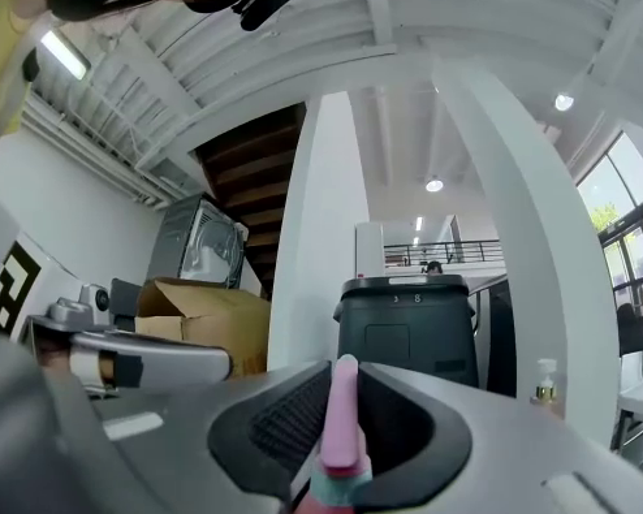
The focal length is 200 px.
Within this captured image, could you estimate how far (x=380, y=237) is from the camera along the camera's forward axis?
184.3 cm

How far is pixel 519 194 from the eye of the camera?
0.377 meters

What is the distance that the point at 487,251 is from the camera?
14.828ft

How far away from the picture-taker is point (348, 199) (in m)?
1.739

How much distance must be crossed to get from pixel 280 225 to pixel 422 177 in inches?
207.45

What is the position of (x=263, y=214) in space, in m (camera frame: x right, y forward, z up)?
(-0.657, 2.195, 0.485)

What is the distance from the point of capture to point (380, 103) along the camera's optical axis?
148.95 inches

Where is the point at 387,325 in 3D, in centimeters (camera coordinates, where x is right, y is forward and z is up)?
(22.7, 63.6, -24.1)

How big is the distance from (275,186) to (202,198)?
2.650 ft

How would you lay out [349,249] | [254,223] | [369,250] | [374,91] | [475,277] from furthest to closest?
[475,277], [374,91], [254,223], [369,250], [349,249]

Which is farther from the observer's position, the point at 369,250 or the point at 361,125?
the point at 361,125

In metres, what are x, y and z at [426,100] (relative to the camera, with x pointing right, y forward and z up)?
(2.230, 3.408, 3.571)

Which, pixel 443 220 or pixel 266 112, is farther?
pixel 443 220

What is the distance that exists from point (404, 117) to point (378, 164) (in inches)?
61.41

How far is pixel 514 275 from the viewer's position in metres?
0.434

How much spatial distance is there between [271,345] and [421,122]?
18.084ft

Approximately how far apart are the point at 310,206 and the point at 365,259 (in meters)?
1.045

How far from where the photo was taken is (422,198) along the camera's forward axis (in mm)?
5615

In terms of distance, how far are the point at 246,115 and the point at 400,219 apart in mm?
5353

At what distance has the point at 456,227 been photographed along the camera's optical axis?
5196 millimetres

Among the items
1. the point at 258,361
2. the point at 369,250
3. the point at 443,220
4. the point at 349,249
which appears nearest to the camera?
the point at 258,361

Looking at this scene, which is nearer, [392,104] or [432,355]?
[432,355]

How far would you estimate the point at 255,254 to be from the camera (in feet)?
8.342
